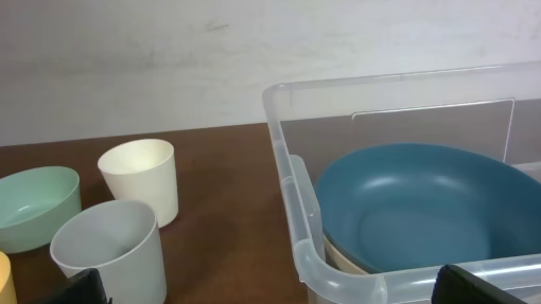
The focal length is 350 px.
(1) Estimate the distance from the camera to point (159, 186). Give it in centimetres.
Solution: 35 cm.
(2) Estimate the distance from the camera to point (20, 6). Give it in centimetres.
Solution: 52 cm.
(3) Estimate the distance from the camera to point (197, 186). Give it in centimetres.
Solution: 45 cm.
(4) Estimate the distance from the camera to point (146, 27). Give it in centimetres.
Solution: 54 cm.
